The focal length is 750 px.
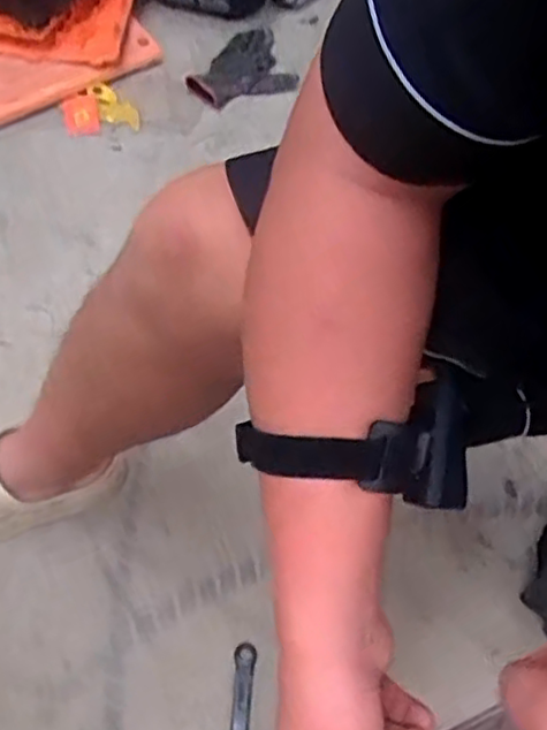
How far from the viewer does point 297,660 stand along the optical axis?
0.370m

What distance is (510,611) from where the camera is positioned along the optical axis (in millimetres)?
798

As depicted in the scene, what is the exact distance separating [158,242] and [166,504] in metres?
0.484

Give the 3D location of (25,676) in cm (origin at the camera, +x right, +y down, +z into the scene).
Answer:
(-25.1, 31.7, 77.1)

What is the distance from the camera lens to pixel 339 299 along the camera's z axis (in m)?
0.345

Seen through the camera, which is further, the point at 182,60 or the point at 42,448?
the point at 182,60

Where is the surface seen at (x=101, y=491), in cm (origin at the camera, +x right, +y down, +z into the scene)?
(-19.0, 14.0, 84.1)

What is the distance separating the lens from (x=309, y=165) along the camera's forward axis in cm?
34.1

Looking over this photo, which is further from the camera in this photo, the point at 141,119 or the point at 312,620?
the point at 141,119

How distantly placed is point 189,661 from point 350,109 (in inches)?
23.55

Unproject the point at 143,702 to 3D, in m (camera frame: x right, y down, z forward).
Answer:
(-0.129, 0.335, 0.746)

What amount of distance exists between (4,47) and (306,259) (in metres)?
1.062

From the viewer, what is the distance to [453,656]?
31.09 inches

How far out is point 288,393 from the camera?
361mm

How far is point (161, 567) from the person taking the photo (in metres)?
0.809

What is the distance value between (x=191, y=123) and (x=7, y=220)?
1.074ft

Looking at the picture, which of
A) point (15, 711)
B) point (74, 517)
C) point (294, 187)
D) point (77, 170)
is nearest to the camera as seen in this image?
point (294, 187)

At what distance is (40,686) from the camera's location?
765 millimetres

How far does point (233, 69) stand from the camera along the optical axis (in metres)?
1.242

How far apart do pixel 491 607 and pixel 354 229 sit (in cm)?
59.9

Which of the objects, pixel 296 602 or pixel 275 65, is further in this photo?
pixel 275 65

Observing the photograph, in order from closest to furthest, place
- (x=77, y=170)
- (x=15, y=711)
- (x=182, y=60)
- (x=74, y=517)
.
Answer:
(x=15, y=711) < (x=74, y=517) < (x=77, y=170) < (x=182, y=60)

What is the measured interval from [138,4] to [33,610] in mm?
1030
